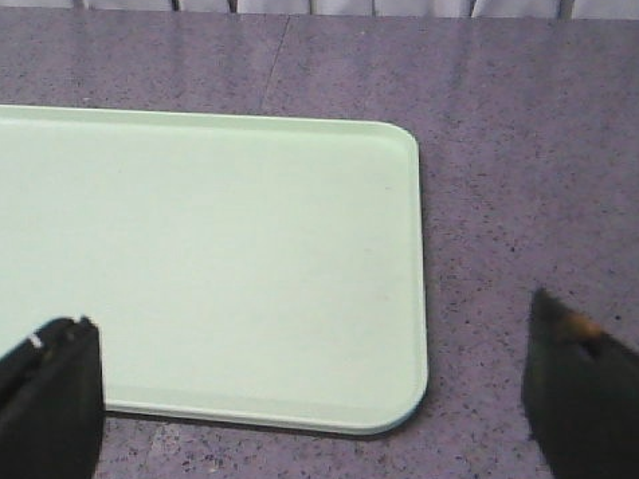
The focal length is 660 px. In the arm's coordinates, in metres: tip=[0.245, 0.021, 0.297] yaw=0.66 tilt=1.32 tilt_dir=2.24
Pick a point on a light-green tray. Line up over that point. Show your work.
Light-green tray: pixel (238, 254)
Where the gripper would land: below the picture
Offset right in the picture ≈ -0.051 m
Offset up in the picture ≈ 0.233 m
Picture right, in the arm's axes = (cos(yaw), sin(yaw)) = (cos(0.66), sin(0.66)) = (0.790, 0.613)
Picture up, in the arm's axes = (-sin(yaw), cos(yaw)) = (-0.613, 0.790)
Move = offset right * picture right + offset up * picture up = -0.051 * (0.790, 0.613) + 0.233 * (-0.613, 0.790) = (-0.183, 0.153) m
Target = tip + move = (0.245, 0.021) + (-0.183, 0.153) = (0.062, 0.174) m
Distance to move = sqrt((-0.183)^2 + 0.153^2) = 0.239 m
Lined up before the move (within 0.02 m)? 0.239 >= 0.02, so no
